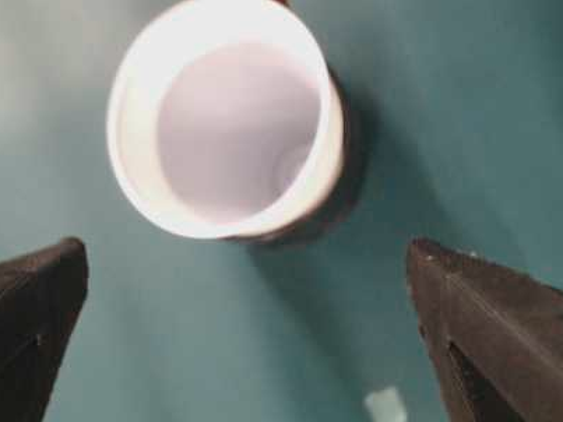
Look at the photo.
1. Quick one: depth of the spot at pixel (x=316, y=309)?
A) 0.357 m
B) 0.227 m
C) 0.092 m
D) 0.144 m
A
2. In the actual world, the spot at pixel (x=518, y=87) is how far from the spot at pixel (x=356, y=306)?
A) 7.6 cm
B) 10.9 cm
B
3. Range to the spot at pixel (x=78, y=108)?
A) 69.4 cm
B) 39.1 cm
B
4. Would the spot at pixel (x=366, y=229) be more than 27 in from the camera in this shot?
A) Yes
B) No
B
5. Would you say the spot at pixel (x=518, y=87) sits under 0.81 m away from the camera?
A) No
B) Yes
B
